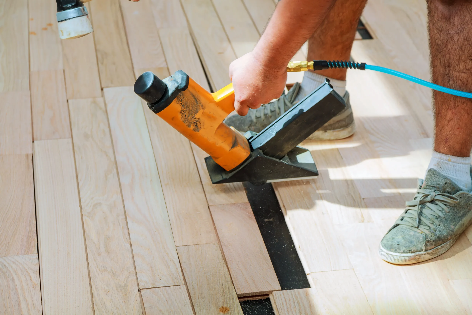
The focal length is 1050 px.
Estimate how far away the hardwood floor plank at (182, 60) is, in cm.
277.3
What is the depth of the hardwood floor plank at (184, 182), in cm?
238.1
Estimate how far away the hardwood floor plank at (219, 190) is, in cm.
237.7
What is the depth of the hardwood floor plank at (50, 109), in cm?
255.2
